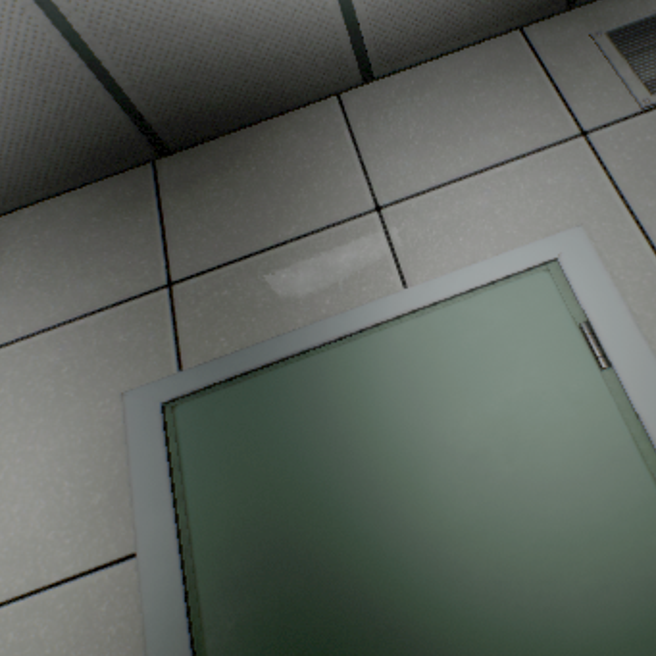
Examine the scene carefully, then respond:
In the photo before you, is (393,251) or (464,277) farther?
(393,251)

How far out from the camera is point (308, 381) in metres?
2.30

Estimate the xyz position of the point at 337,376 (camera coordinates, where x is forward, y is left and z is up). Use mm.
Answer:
(2280, -52, -168)

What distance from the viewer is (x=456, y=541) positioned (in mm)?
1943

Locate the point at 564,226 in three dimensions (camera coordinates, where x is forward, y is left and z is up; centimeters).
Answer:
(226, -93, 40)

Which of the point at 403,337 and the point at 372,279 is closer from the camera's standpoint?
the point at 403,337

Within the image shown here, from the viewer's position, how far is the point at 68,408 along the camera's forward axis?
101 inches

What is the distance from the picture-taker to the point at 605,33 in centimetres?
255

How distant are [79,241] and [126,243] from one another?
23 centimetres

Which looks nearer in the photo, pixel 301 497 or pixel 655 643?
pixel 655 643

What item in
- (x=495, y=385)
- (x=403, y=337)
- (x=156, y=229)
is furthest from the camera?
(x=156, y=229)

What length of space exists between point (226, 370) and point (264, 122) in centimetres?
123

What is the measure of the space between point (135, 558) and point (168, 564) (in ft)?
0.45

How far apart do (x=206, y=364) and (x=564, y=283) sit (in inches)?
54.4

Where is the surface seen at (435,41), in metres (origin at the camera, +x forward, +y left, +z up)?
(2.67, -0.50, 1.31)

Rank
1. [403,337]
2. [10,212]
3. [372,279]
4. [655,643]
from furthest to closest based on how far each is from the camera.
[10,212] → [372,279] → [403,337] → [655,643]

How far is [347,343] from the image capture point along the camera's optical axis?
7.61ft

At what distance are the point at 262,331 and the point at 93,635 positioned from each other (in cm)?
112

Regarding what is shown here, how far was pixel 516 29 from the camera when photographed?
271 centimetres

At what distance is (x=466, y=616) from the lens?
186 cm

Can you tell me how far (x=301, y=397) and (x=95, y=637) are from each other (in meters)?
0.99

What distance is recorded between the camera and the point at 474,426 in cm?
206

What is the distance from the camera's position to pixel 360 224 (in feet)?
8.30
